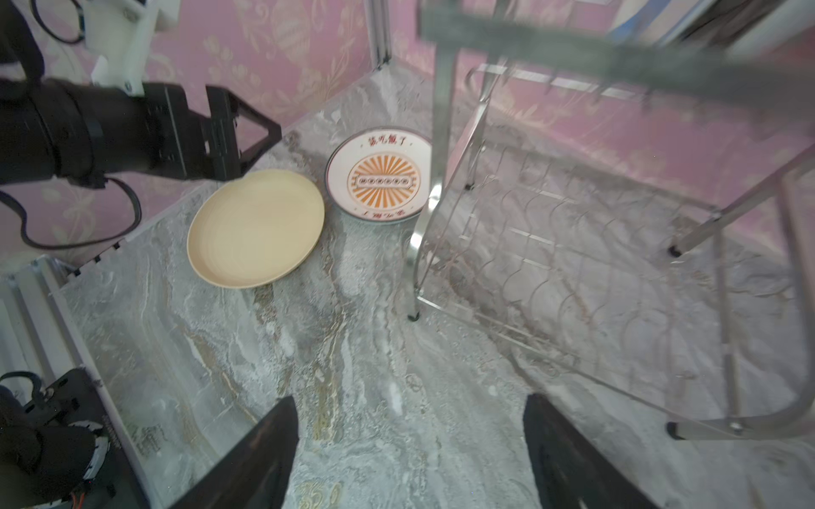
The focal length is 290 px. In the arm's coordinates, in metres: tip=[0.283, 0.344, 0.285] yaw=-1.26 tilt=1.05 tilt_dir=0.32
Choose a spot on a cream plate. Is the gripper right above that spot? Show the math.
Cream plate: pixel (256, 227)
Spot straight below the gripper: (413, 441)
Error right in the image ≈ -0.247 m
Error up in the image ≈ 0.265 m
Image right, in the arm's axes = (cos(yaw), sin(yaw)) = (cos(-1.26), sin(-1.26)) = (0.306, -0.952)
Image up, in the arm's axes = (-sin(yaw), cos(yaw)) = (0.952, 0.306)
Move = error right * image right + error up * image up = -0.247 * (0.306, -0.952) + 0.265 * (0.952, 0.306) = (0.177, 0.316) m
Goal = tip + move = (0.283, 0.344) + (0.177, 0.316) = (0.460, 0.660) m
Distance to move = sqrt(0.177^2 + 0.316^2) = 0.362 m
Lined up (within 0.02 m)? 0.362 >= 0.02, so no
